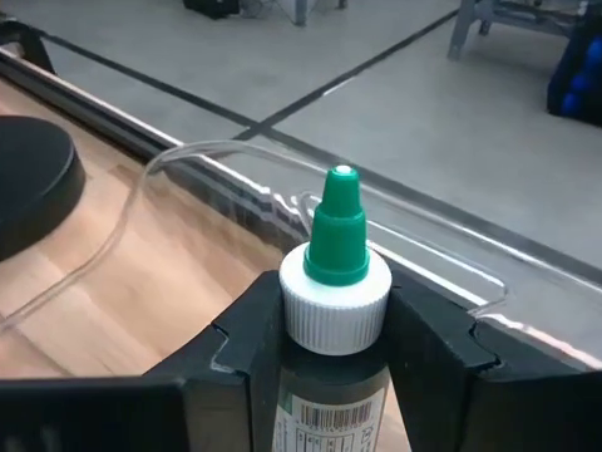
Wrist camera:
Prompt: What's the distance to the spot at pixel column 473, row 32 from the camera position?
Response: 2.97 meters.

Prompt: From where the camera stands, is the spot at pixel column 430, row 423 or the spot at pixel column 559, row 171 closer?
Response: The spot at pixel column 430, row 423.

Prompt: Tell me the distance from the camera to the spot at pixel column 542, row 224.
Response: 1.54 meters.

